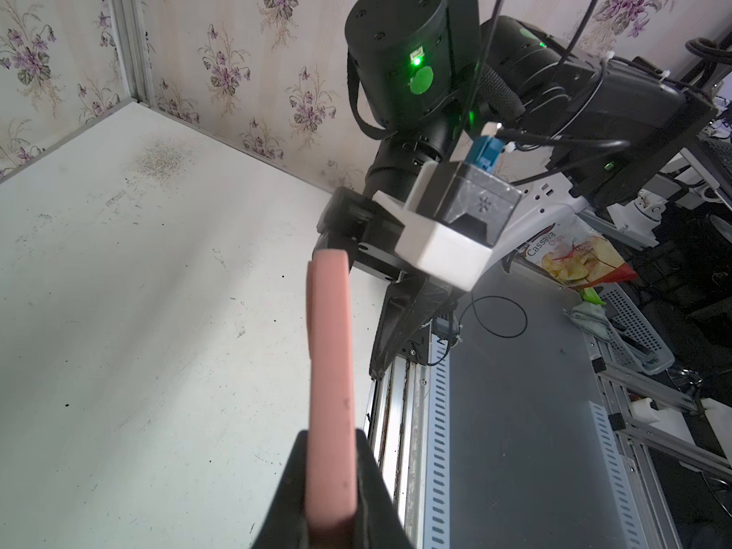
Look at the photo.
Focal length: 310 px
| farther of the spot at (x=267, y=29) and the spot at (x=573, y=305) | spot at (x=573, y=305) |
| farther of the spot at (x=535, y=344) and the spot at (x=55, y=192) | spot at (x=535, y=344) |
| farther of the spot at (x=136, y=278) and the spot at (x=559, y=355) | spot at (x=559, y=355) |
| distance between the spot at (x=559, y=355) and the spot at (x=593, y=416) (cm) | 12.2 |
